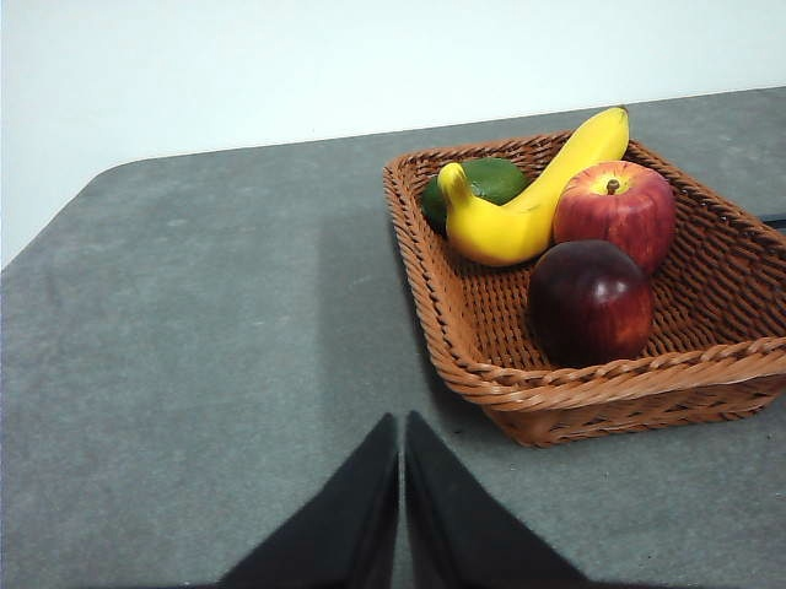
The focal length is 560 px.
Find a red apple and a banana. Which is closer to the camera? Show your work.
Red apple: at (613, 211), depth ≈ 31.5 cm
Banana: at (529, 195), depth ≈ 37.9 cm
Compare the depths: 31.5 < 37.9
Closer: red apple
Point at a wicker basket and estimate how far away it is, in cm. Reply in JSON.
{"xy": [576, 388], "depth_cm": 21.0}
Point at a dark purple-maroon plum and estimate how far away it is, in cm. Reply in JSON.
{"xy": [590, 303], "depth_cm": 26.2}
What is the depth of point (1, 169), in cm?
66.4
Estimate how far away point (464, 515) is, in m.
0.08
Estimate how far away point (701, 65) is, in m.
0.71
